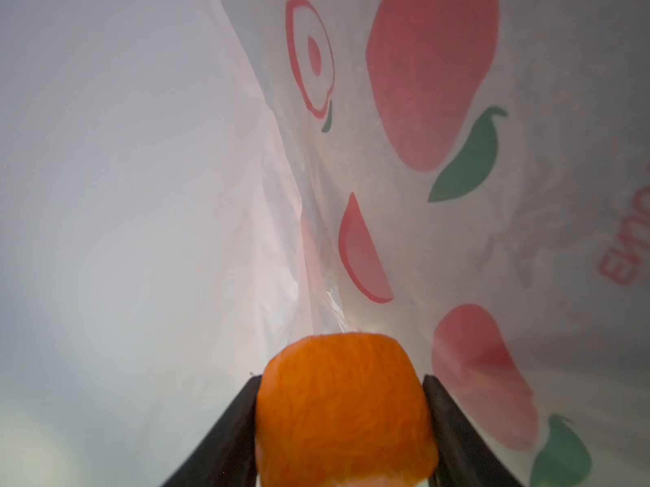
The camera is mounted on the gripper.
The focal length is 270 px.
<question>What is the direct line distance between the orange at pixel [345, 413] and the surface at [86, 303]? [cm] Format: JSON</question>
<answer>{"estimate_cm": 43.6}</answer>
<question>Figure out the depth difference between the surface at [422, 349] and the closer orange at pixel [345, 413]
[cm] Format: JSON</question>
<answer>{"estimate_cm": 8.1}</answer>
<question>From where the camera sits, does the surface at [86, 303] lie nearer than the surface at [605, 400]? Format: JSON</question>
<answer>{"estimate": false}</answer>
<question>which is nearer, the surface at [526, 330] or the surface at [582, 258]
Format: JSON</question>
<answer>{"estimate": "surface at [582, 258]"}</answer>
<question>Is it more than 4 cm from the camera to the surface at [366, 456]? Format: JSON</question>
<answer>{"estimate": true}</answer>
<question>Depth of the surface at [356, 458] from the viewer? [cm] Format: JSON</question>
<answer>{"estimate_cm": 6.9}</answer>
